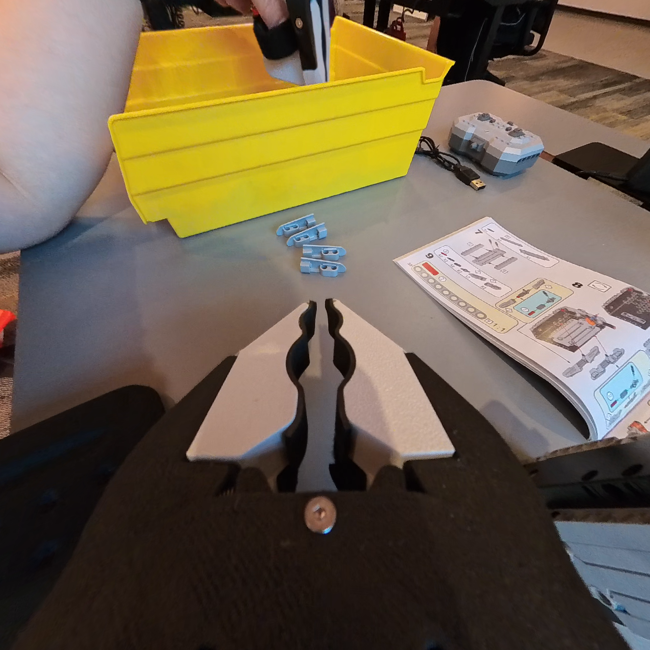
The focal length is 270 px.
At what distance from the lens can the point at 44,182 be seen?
0.702ft

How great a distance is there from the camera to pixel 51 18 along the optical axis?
0.182 m

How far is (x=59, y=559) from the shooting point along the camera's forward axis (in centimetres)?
11.3

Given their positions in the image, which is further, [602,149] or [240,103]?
[602,149]

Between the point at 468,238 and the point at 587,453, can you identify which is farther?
the point at 468,238

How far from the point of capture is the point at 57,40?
187 millimetres

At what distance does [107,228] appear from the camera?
0.264 m

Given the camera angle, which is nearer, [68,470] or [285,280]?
[68,470]

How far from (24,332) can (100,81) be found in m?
0.198

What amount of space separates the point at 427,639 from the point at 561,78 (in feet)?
14.646

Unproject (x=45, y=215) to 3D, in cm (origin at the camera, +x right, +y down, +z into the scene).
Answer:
(-23.1, -9.1, 22.6)

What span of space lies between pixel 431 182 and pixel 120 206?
34.3 centimetres

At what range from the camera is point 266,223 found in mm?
272

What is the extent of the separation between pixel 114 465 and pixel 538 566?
166 mm

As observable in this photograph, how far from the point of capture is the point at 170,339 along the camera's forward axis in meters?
0.196

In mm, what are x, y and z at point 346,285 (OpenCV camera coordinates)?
(18, -33, 228)

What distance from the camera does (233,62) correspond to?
322 mm
